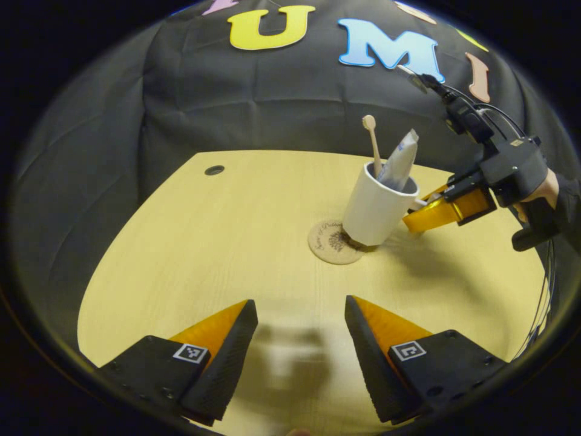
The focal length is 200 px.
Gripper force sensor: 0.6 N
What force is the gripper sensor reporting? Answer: 0.6 N
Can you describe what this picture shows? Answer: A gripper with orange fingers holds a white mug containing a toothbrush and a tube by a round coaster on a pale wooden table, while another gripper's open jaws are in the foreground and colourful letters hang on a dark backdrop.
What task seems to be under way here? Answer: Moving a mug with a gripper
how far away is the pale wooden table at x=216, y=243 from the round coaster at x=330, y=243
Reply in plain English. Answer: The pale wooden table at x=216, y=243 lies at a distance from the round coaster at x=330, y=243 of about 7.4 inches.
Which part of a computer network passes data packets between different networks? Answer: A router
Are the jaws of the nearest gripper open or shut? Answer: The jaws of the nearest gripper are open.
